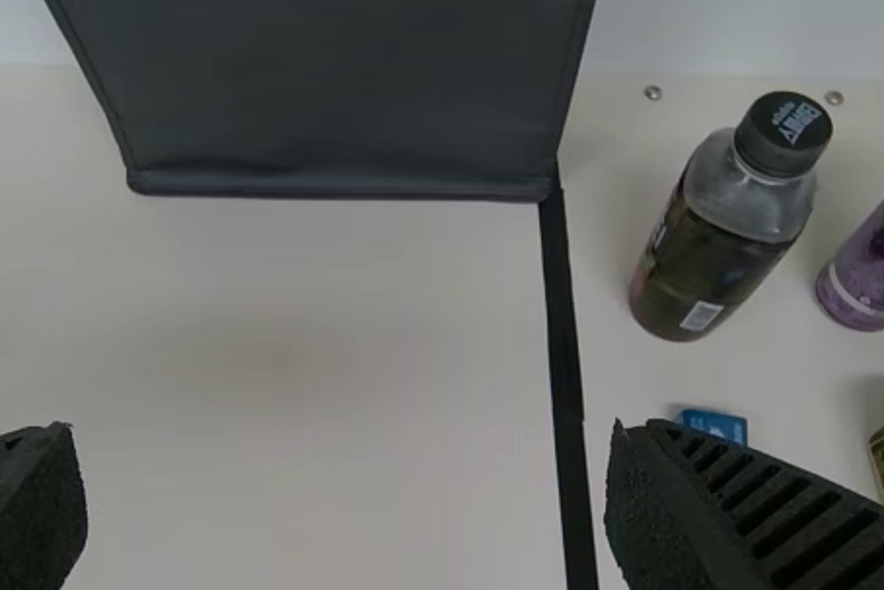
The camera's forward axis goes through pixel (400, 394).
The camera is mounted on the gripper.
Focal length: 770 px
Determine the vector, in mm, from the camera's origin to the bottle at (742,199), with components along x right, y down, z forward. (172, -98, 382)
